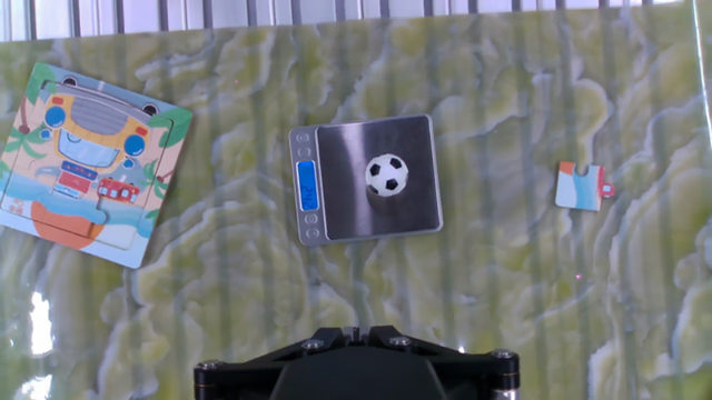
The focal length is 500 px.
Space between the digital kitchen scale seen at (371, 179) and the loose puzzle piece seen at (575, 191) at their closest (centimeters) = 10.7
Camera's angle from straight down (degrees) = 2
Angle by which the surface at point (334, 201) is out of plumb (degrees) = 88
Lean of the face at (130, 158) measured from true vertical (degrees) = 89
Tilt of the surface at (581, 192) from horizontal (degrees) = 1
